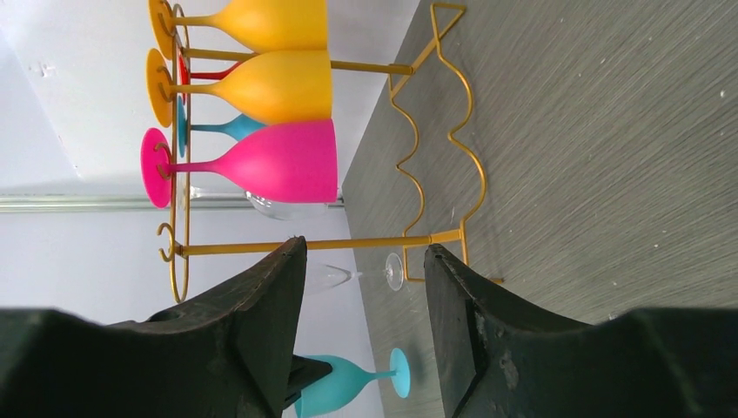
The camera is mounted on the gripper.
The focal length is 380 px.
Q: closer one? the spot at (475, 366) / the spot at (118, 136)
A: the spot at (475, 366)
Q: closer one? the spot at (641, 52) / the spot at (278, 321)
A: the spot at (278, 321)
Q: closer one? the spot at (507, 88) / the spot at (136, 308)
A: the spot at (507, 88)
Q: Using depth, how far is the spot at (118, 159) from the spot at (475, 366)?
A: It's about 90.7 cm.
